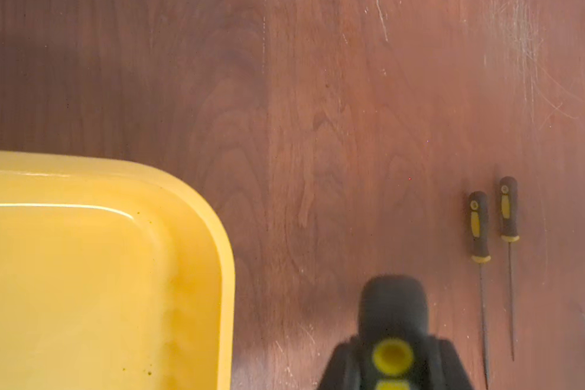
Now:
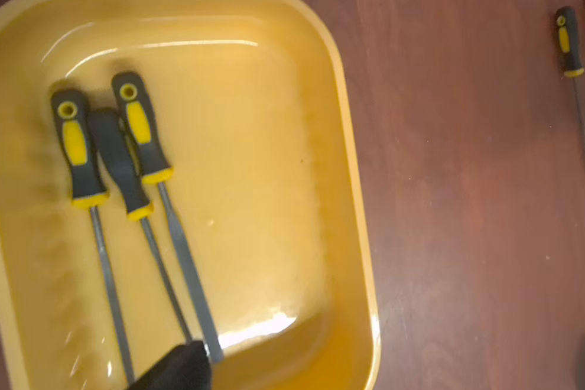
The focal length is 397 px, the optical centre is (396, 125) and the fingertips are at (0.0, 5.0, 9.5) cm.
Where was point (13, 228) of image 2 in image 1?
out of view
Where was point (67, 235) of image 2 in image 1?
out of view
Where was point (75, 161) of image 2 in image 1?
out of view
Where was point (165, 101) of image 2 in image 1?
out of view
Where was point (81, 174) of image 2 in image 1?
out of view
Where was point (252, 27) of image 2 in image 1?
[121, 195]
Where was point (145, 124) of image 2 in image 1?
out of view
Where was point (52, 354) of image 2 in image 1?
out of view
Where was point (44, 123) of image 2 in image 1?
out of view
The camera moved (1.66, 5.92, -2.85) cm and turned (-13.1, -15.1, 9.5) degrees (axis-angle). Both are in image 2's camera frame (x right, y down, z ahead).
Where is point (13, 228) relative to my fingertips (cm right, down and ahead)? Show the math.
In image 1: out of view, so can't triangulate
Depth by eye ≈ 17.7 cm
Right of the camera ≈ -17.2 cm
Down from the camera ≈ 4.3 cm
From the fingertips = (right, down, depth) - fingertips = (-17.2, 4.3, 17.7) - (0.0, 5.0, 9.5) = (-17.2, -0.7, 8.2) cm
Would closing now pinch that exact spot? no
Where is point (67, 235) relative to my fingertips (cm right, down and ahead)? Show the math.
In image 1: out of view, so can't triangulate
Depth by eye ≈ 22.1 cm
Right of the camera ≈ -18.4 cm
Down from the camera ≈ 5.7 cm
From the fingertips = (right, down, depth) - fingertips = (-18.4, 5.7, 22.1) - (0.0, 5.0, 9.5) = (-18.4, 0.7, 12.6) cm
Would closing now pinch that exact spot? no
